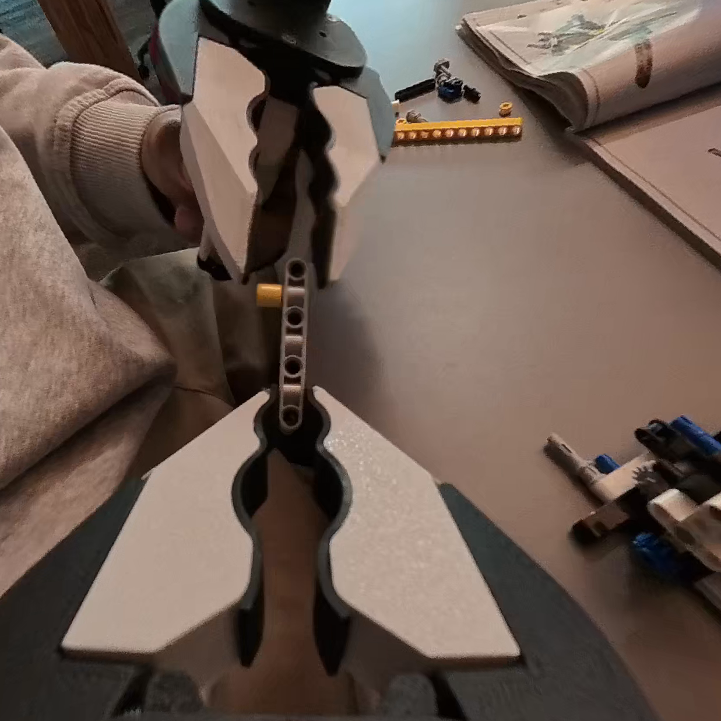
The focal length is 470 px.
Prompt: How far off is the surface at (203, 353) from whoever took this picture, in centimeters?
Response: 26.5 cm

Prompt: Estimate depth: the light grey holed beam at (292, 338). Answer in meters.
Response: 0.137 m

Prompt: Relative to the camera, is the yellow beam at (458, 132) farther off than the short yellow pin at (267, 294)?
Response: yes

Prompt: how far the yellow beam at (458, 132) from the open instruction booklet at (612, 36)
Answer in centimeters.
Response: 10.4 cm

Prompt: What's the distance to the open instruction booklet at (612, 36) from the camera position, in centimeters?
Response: 35.2 cm

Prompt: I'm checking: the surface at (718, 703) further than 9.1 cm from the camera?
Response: yes

